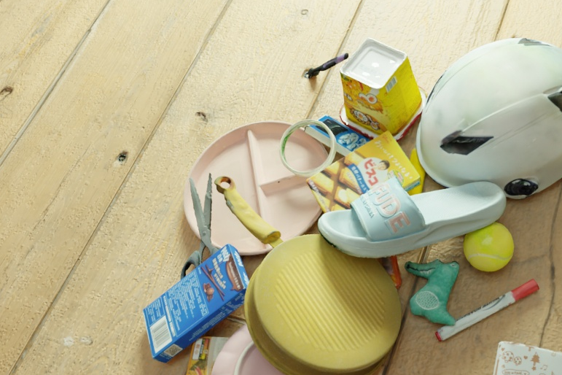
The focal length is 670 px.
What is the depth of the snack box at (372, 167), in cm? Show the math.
Endpoints: (321, 209), (416, 157)
Real size ≈ 15.2 cm
Size in the image = √((416 − 321)² + (209 − 157)²) = 108 px
Distance from the camera = focal length × real size ÷ size in the image = 670 × 15.2 ÷ 108 = 94.3 cm
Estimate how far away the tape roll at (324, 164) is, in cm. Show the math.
Endpoints: (308, 118), (308, 177)
Real size ≈ 8.6 cm
Size in the image = 177 − 118 = 59 px
Distance from the camera = focal length × real size ÷ size in the image = 670 × 8.6 ÷ 59 = 97.7 cm
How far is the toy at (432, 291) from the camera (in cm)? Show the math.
Endpoints: (437, 259), (437, 324)
Real size ≈ 8.5 cm
Size in the image = 324 − 259 = 65 px
Distance from the camera = focal length × real size ÷ size in the image = 670 × 8.5 ÷ 65 = 87.6 cm
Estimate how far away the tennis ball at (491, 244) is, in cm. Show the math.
Endpoints: (463, 247), (514, 247)
Real size ≈ 6.7 cm
Size in the image = 514 − 463 = 51 px
Distance from the camera = focal length × real size ÷ size in the image = 670 × 6.7 ÷ 51 = 88.0 cm
